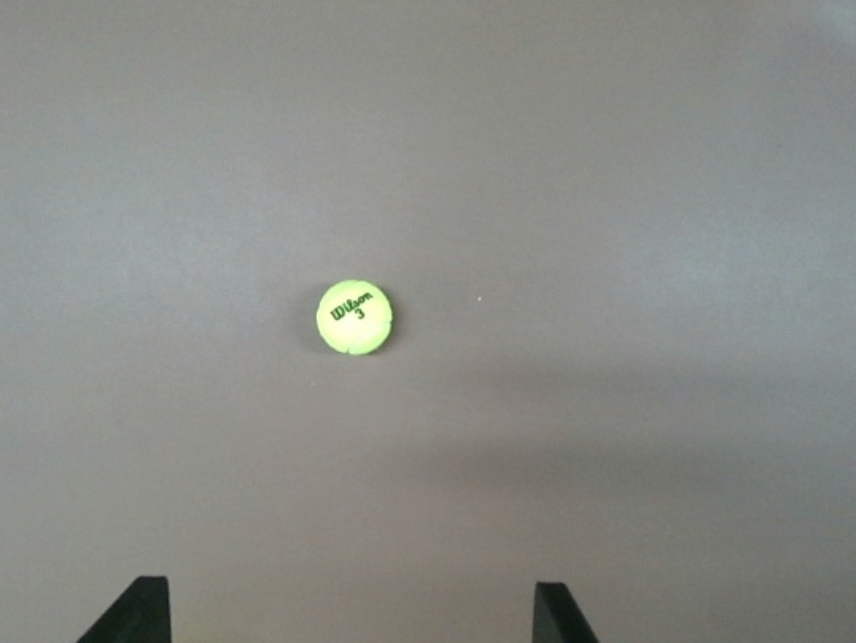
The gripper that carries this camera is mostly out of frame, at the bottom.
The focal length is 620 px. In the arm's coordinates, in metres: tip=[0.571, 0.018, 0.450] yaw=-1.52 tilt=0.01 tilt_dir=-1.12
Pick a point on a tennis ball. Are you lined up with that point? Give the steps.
Tennis ball: pixel (352, 314)
Going straight down, the gripper lands at: (379, 407)
Gap right in the image ≈ -0.020 m
Gap up in the image ≈ 0.091 m
Image right, in the arm's axes = (cos(yaw), sin(yaw)) = (cos(-1.52), sin(-1.52)) = (0.051, -0.999)
Image up, in the arm's axes = (-sin(yaw), cos(yaw)) = (0.999, 0.051)
Move = gap right × image right + gap up × image up = -0.020 × (0.051, -0.999) + 0.091 × (0.999, 0.051) = (0.090, 0.025) m
Target = tip + move = (0.571, 0.018) + (0.090, 0.025) = (0.661, 0.043) m
Distance to move = √(0.090² + 0.025²) = 0.093 m
Lined up (within 0.02 m)? 0.093 ≥ 0.02, so no
